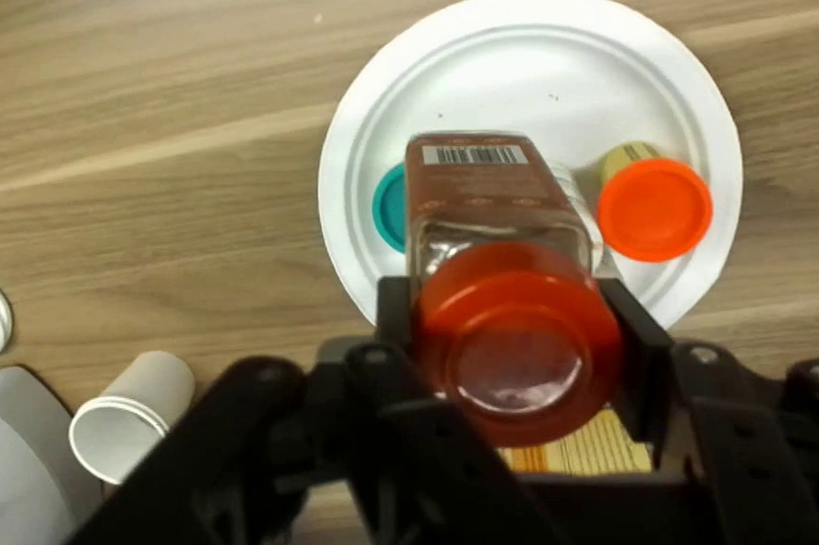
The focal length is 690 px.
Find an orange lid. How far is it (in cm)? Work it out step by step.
Position in the image: (655, 201)
Edge pixels: (655, 159), (655, 262)
Size in the image = 262 - 159 = 103 px
Real size ~ 5.1 cm
Depth = focal length * real size / size in the image = 690 * 5.1 / 103 = 34.2 cm
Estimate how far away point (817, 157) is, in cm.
35.9
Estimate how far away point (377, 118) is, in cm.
36.3
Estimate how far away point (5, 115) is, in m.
0.41
